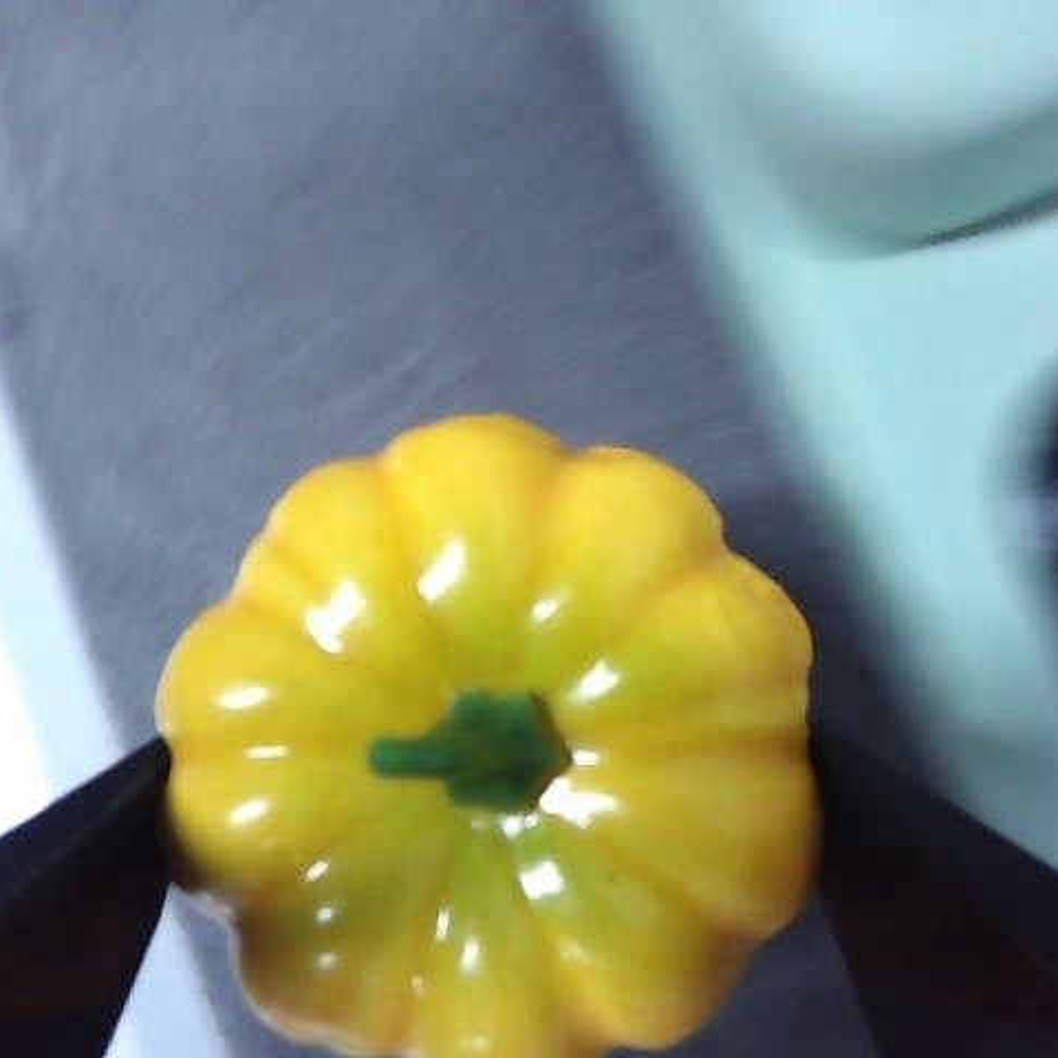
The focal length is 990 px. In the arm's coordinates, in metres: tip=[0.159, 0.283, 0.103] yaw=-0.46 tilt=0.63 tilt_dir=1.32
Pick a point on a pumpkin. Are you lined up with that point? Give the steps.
Pumpkin: at (492, 739)
Where the gripper would land if lowered vertically: (497, 764)
Gap right in the image ≈ 0.004 m
Gap up in the image ≈ 0.002 m
Image right, in the arm's axes = (cos(yaw), sin(yaw)) = (cos(-0.46), sin(-0.46)) = (0.896, -0.444)
Image up, in the arm's axes = (-sin(yaw), cos(yaw)) = (0.444, 0.896)
Move = gap right × image right + gap up × image up = 0.004 × (0.896, -0.444) + 0.002 × (0.444, 0.896) = (0.004, 0.000) m
Goal = tip + move = (0.159, 0.283) + (0.004, 0.000) = (0.163, 0.283) m
Length of the move = √(0.004² + 0.000²) = 0.004 m
Lined up (within 0.02 m)? 0.004 < 0.02, so yes
